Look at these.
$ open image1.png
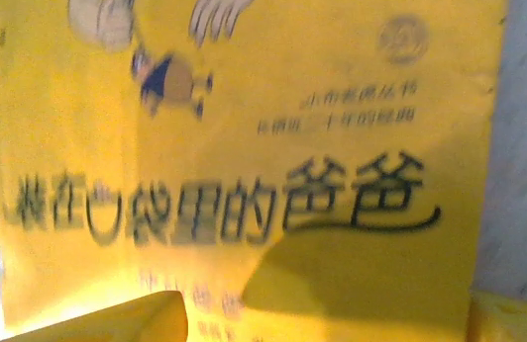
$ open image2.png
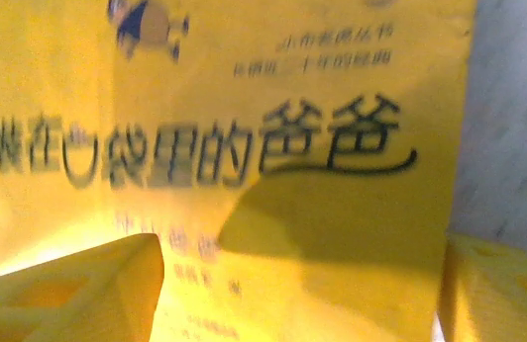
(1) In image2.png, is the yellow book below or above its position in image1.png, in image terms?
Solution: above
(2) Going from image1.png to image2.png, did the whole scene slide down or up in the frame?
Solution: up
